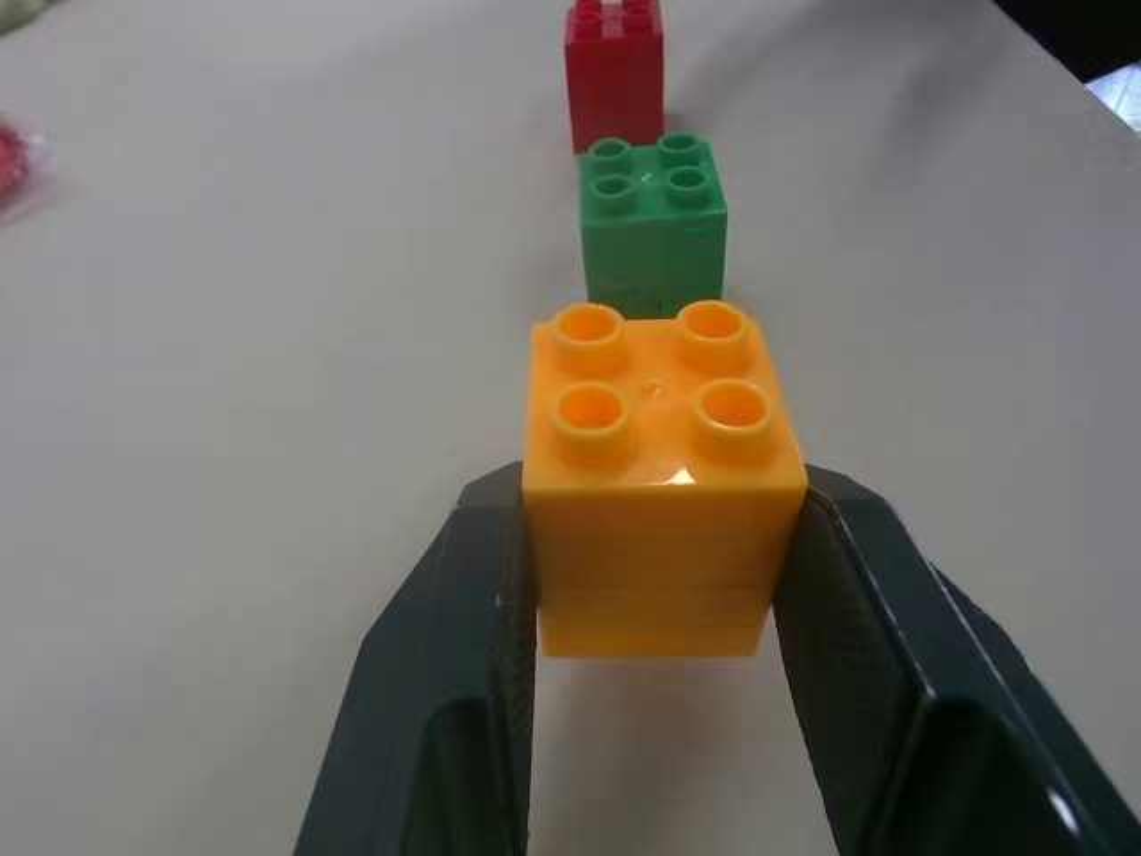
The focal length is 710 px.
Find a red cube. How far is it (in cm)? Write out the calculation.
Pixel: (614, 72)
Endpoints: (566, 77), (664, 77)
Size in the image = 664 - 566 = 98 px
Real size ≈ 3.0 cm
Depth = focal length · real size / size in the image = 710 · 3.0 / 98 = 21.7 cm
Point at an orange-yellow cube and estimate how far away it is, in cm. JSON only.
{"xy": [658, 473], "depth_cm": 8.0}
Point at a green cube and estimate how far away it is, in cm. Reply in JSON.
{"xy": [651, 223], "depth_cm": 15.3}
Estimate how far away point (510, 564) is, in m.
0.071
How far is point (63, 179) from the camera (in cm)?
26.8
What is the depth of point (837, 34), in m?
0.274
